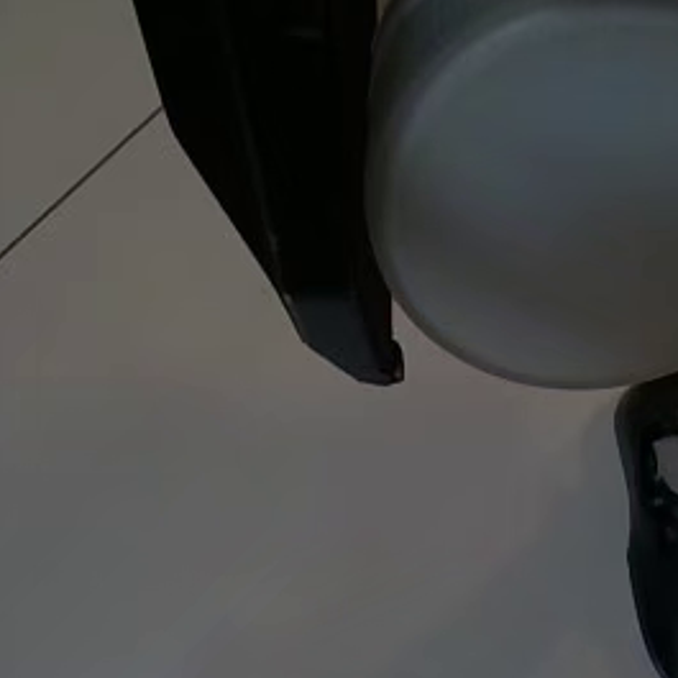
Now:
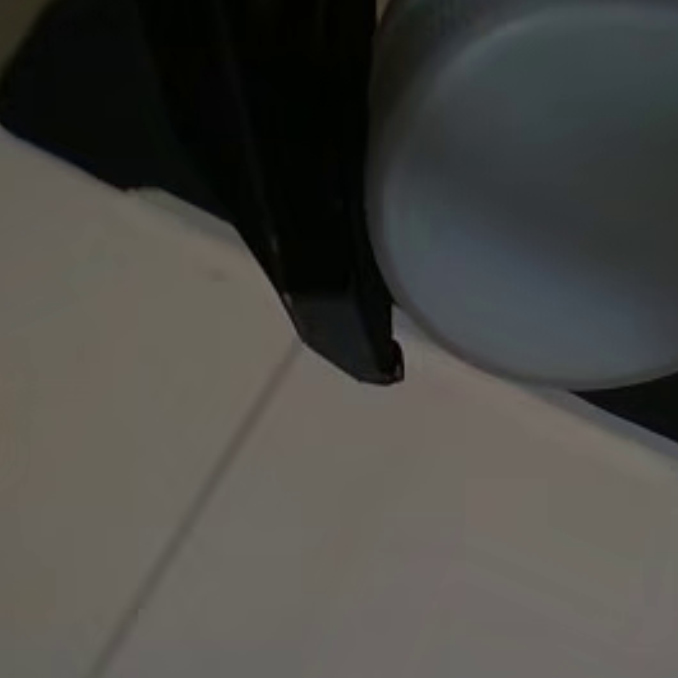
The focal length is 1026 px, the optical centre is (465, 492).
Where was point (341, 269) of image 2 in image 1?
on the gripper
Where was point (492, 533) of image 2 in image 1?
hidden
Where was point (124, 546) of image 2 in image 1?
out of view
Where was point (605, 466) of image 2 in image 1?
hidden
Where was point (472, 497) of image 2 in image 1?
hidden
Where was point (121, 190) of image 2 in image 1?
out of view
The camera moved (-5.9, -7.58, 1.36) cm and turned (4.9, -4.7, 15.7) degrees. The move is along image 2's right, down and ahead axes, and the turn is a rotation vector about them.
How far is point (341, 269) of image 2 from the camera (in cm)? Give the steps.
In image 1: it moves with the camera, so can't triangulate
Depth ≈ 8.3 cm
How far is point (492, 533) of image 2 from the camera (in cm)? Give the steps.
In image 1: hidden, so can't triangulate
Depth ≈ 60.4 cm
